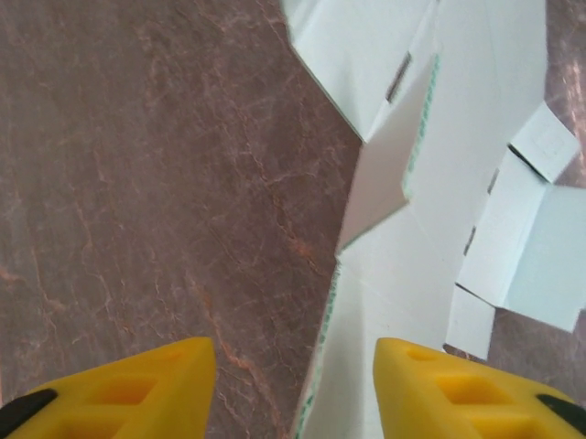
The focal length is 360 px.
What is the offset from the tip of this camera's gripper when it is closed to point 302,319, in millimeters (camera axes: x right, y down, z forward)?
(10, 48, 205)

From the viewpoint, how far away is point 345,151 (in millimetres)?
291

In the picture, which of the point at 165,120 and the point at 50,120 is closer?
the point at 165,120

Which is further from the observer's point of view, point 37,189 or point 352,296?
point 37,189

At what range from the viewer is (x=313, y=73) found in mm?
93

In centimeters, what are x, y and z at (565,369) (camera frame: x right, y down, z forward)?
(19.4, 10.4, 25.0)

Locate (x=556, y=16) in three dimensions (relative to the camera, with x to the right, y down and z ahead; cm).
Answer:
(19.0, -14.5, 25.4)

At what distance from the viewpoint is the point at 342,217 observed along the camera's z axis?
0.955 ft

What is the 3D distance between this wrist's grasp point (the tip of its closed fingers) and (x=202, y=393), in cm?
2.4

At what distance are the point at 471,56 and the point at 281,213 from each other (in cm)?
18.1

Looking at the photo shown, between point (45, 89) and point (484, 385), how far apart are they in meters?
0.45

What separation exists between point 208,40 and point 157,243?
191mm

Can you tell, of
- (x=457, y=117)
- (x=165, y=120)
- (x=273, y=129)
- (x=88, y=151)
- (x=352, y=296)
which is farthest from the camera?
(x=88, y=151)

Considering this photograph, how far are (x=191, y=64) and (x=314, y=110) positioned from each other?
0.410 feet

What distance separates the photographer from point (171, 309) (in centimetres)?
32.9

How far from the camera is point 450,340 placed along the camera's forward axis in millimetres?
219

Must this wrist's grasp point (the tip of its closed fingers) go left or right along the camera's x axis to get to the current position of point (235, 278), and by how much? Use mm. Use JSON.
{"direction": "left", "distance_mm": 47}

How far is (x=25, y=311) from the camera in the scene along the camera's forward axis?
374 mm

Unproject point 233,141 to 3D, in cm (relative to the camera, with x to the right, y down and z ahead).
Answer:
(-4.8, -6.9, 31.6)

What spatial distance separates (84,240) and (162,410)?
0.35 meters

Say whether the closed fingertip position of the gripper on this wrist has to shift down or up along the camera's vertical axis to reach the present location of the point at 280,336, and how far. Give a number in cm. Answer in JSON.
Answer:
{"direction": "down", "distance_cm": 6.3}

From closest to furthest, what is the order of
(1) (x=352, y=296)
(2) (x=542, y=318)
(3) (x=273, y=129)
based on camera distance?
(1) (x=352, y=296), (2) (x=542, y=318), (3) (x=273, y=129)

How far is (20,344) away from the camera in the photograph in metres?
0.38

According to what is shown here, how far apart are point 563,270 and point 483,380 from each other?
0.21 meters

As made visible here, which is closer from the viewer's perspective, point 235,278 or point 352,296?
point 352,296

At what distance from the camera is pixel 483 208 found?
0.761 feet

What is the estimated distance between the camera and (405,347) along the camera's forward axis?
0.08m
